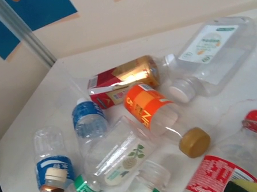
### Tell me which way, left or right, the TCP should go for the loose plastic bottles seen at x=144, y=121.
right

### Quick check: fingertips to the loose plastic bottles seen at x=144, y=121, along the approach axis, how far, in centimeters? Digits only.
23.8

